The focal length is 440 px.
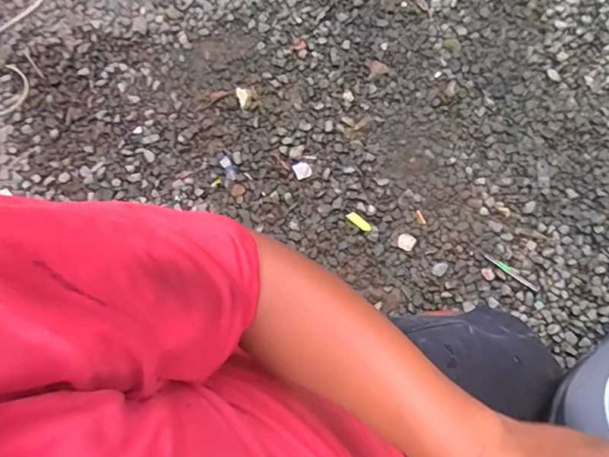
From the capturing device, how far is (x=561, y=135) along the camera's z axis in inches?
36.47

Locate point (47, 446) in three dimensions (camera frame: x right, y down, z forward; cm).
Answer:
(-8.7, 7.5, 16.5)

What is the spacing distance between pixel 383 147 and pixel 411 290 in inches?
13.00

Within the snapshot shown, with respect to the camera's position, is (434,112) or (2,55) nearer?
(434,112)

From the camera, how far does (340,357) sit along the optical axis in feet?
1.055

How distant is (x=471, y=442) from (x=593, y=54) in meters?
1.040

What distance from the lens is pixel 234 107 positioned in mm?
1039

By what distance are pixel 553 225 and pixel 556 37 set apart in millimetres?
465

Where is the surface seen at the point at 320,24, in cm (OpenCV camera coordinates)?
(4.4, -49.8, 106.7)

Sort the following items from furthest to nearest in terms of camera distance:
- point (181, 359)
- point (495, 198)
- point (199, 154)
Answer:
point (199, 154) > point (495, 198) > point (181, 359)

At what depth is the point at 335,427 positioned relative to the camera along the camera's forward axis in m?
0.398

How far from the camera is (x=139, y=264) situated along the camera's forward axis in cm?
24.0

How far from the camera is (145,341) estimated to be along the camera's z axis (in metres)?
0.205

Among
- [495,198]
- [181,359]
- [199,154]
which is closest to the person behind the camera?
[181,359]

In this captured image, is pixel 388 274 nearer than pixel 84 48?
Yes

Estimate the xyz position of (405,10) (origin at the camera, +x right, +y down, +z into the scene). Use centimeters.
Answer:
(25.5, -54.0, 105.7)

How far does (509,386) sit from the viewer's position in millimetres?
510

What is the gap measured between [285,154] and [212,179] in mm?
171

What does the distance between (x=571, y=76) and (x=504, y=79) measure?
15.4 centimetres

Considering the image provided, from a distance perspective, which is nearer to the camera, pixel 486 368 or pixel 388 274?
pixel 486 368

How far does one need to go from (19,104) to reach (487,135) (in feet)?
3.518

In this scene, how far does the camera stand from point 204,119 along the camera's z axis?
1043mm

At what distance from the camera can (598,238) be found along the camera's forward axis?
85.5 cm
